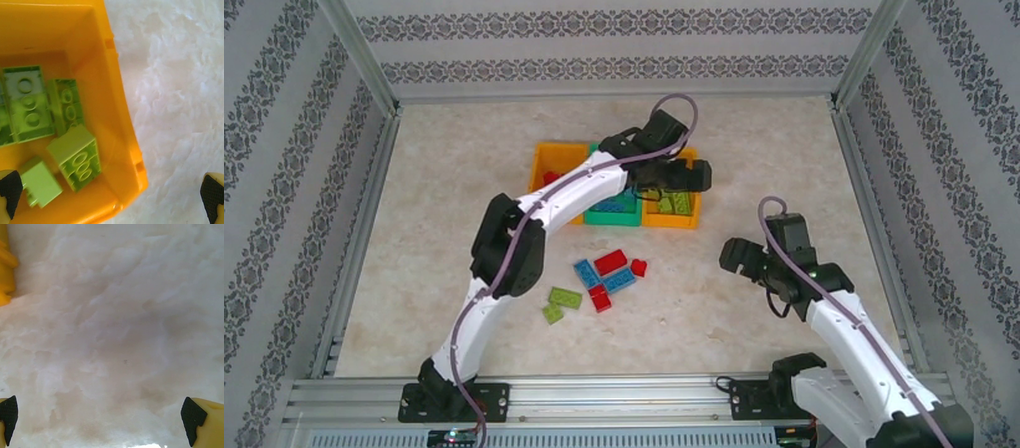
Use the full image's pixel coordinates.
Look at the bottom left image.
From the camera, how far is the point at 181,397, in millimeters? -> The point at 181,397 has a depth from the camera of 165 millimeters.
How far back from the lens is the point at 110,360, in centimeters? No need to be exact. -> Along the camera's viewing axis, the point at 110,360 is 18 centimeters out.
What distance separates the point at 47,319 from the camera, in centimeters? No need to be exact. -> The point at 47,319 appears at a camera distance of 20 centimeters.
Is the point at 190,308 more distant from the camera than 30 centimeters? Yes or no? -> no
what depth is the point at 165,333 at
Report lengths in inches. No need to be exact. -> The point at 165,333 sits 7 inches from the camera.
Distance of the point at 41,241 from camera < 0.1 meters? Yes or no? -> no
